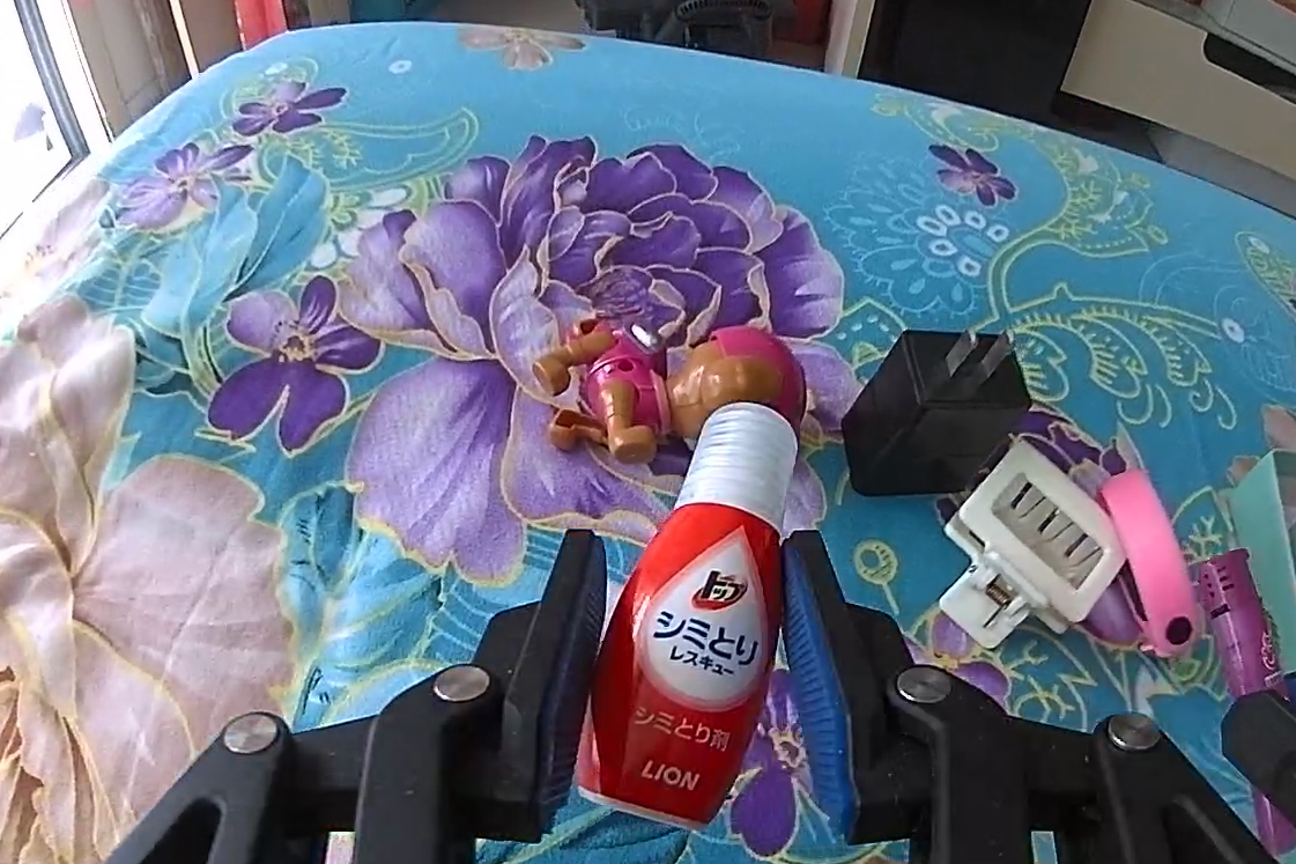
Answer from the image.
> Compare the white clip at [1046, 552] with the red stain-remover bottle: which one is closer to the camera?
the red stain-remover bottle
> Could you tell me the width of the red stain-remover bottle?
26 mm
